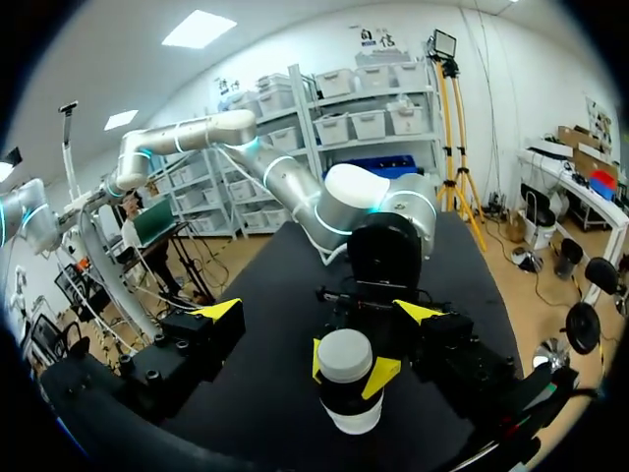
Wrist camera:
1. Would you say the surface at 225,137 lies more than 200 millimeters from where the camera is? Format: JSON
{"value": true}
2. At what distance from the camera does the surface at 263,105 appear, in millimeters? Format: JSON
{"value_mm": 1618}
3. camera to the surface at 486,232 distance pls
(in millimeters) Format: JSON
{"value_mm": 1568}
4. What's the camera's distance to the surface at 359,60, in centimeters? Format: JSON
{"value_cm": 158.5}
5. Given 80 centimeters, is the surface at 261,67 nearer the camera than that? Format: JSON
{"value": false}
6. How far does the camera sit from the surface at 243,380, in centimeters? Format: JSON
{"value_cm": 28.5}
